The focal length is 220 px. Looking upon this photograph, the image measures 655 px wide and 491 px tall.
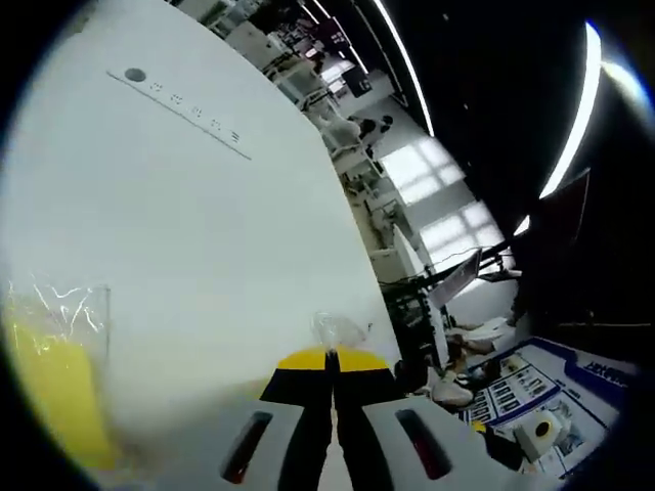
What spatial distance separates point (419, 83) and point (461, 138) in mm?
1502

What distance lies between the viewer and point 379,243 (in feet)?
15.077

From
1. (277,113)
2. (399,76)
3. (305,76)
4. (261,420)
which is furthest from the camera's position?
(399,76)

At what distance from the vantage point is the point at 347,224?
615mm

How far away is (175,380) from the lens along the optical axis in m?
0.101

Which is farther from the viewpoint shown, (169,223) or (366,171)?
(366,171)

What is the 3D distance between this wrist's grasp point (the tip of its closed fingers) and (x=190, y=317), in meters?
0.111

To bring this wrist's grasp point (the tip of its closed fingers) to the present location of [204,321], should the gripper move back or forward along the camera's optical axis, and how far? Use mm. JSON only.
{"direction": "forward", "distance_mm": 25}

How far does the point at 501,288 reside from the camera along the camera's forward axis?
10.755 ft

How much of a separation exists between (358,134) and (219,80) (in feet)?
8.015

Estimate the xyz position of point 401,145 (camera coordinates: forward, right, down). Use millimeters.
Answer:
(5063, 1834, -2631)

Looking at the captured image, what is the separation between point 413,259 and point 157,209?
2.209m

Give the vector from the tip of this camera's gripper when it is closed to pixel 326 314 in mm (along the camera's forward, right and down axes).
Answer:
(193, -5, 53)

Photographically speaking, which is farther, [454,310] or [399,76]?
[399,76]

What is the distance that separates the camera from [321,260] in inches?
15.13

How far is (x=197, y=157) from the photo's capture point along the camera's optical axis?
21.3cm

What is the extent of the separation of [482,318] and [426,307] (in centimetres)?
398.5

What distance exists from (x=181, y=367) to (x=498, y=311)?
4717mm

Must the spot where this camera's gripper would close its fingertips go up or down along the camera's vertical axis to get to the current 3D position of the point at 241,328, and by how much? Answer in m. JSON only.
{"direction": "down", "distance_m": 0.027}

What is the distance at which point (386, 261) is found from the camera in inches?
120.79

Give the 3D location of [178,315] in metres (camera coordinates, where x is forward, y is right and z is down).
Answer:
(0.131, -0.119, 0.054)

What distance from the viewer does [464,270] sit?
2.072 feet

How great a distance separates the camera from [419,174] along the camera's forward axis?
15.558ft

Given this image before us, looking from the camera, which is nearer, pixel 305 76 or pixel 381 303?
pixel 381 303

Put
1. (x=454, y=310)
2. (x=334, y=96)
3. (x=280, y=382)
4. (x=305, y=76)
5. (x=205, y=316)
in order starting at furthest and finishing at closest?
1. (x=454, y=310)
2. (x=334, y=96)
3. (x=305, y=76)
4. (x=205, y=316)
5. (x=280, y=382)

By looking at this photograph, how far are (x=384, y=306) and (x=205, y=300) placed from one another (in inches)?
19.75

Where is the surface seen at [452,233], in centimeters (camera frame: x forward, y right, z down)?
(416.9, 261.4, -26.4)
